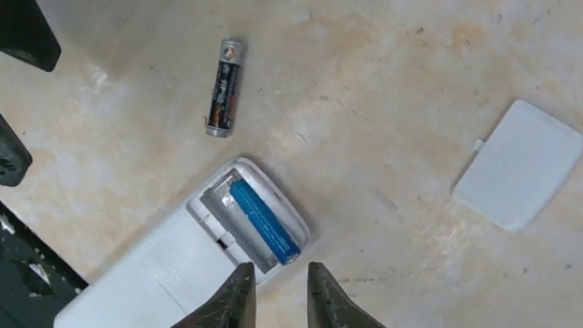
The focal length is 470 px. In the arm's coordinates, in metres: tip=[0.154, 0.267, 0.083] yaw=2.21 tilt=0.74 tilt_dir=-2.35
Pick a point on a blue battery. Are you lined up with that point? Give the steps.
Blue battery: at (254, 208)
Where the gripper would land, going straight down: (303, 234)
Offset right in the image ≈ -0.020 m
Offset up in the image ≈ 0.012 m
Image right, in the arm's axes = (cos(yaw), sin(yaw)) = (cos(2.21), sin(2.21)) = (-0.597, 0.803)
Image up, in the arm's axes = (-sin(yaw), cos(yaw)) = (-0.803, -0.597)
Move = offset right × image right + offset up × image up = -0.020 × (-0.597, 0.803) + 0.012 × (-0.803, -0.597) = (0.002, -0.023) m
Goal = tip + move = (0.154, 0.267) + (0.002, -0.023) = (0.156, 0.244) m
Length of the move = √(0.002² + (-0.023)²) = 0.023 m
Lined up (within 0.02 m)? 0.023 ≥ 0.02, so no
